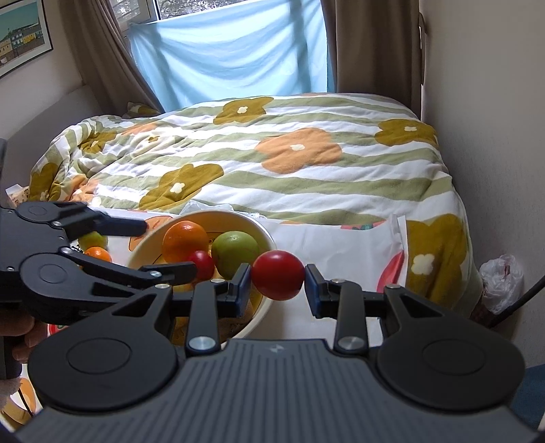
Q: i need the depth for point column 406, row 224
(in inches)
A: It's 20.6 inches away.
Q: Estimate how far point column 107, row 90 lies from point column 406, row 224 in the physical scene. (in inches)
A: About 79.4 inches.
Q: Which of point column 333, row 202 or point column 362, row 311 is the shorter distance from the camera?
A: Point column 362, row 311, by the look of it.
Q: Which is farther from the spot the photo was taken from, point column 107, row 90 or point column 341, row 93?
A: Point column 107, row 90, it's more distant.
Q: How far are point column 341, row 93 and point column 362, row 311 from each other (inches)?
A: About 51.7 inches, straight-line.
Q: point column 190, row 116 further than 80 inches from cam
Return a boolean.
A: False
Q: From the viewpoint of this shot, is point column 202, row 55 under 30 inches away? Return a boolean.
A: False
